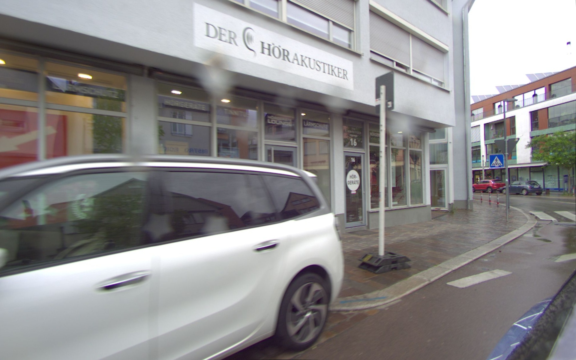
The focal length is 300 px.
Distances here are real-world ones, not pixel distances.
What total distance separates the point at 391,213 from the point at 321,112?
404cm

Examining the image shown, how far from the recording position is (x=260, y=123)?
22.3ft

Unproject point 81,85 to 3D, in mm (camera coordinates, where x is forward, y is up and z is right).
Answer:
(4675, 1368, -3176)

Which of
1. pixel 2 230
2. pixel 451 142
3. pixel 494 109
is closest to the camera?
pixel 2 230

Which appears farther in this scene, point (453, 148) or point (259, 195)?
point (453, 148)

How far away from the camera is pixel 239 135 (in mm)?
9911

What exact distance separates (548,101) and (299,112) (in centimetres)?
3883

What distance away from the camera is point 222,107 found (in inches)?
247

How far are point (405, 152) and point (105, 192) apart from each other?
10.5 metres

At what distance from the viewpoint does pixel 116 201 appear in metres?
1.75

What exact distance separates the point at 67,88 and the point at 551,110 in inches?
1716

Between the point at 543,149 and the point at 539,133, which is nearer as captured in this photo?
the point at 543,149

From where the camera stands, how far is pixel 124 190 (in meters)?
1.87

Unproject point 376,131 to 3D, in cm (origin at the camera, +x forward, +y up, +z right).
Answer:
(950, 138, 294)

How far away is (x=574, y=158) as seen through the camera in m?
27.4

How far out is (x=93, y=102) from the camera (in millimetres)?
5622

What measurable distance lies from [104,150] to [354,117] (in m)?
7.90

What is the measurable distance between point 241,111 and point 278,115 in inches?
86.2

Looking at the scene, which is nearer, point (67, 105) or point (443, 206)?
point (67, 105)

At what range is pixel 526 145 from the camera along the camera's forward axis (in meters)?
35.5

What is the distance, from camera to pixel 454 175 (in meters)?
15.8

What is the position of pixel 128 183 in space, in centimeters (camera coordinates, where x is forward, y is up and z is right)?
(185, -4, -97)

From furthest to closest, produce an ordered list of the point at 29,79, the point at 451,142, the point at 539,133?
the point at 539,133 > the point at 451,142 > the point at 29,79
